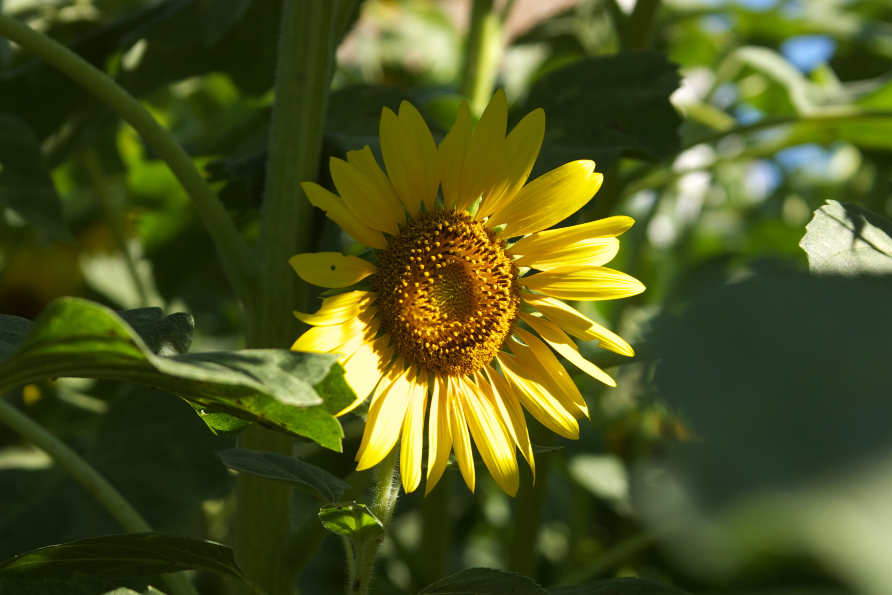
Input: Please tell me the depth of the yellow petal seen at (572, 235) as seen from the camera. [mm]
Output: 484mm.
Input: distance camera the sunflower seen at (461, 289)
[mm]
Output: 511mm.
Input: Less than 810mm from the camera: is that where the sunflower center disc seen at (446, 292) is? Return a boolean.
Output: True
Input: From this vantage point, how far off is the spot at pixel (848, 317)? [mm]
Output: 319mm.
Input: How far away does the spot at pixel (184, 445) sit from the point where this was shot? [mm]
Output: 626mm.
